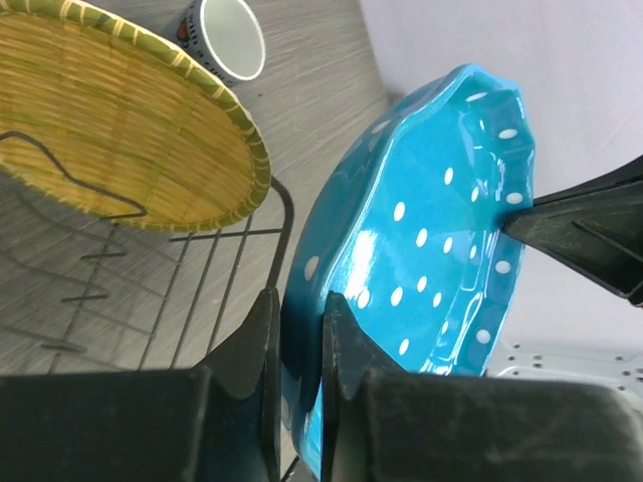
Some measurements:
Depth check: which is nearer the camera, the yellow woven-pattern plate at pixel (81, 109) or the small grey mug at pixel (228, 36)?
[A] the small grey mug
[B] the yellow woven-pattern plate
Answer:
[B]
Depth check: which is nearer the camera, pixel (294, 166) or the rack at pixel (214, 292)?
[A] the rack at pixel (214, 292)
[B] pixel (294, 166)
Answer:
[A]
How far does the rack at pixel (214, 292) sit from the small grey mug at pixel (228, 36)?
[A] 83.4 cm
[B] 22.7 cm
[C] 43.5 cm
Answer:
[B]
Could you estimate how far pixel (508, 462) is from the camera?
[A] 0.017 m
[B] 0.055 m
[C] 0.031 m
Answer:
[C]
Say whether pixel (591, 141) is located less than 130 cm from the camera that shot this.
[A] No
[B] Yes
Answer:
[B]
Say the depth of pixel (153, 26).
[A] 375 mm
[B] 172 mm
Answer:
[A]
